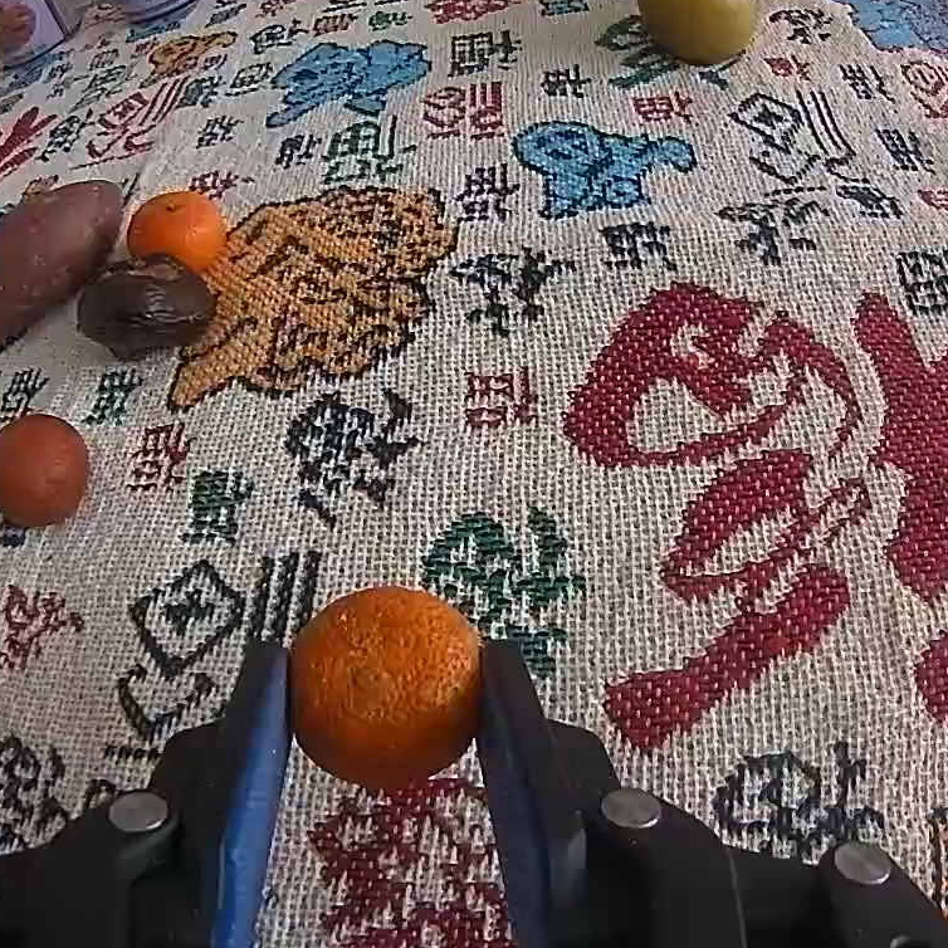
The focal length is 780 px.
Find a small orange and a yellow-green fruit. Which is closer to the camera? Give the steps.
Small orange: pixel (384, 670), depth ≈ 10.7 cm
Yellow-green fruit: pixel (698, 6), depth ≈ 23.0 cm
Comparison: 10.7 < 23.0
Answer: small orange
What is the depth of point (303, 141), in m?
0.283
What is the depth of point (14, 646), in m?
0.191
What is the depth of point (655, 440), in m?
0.174
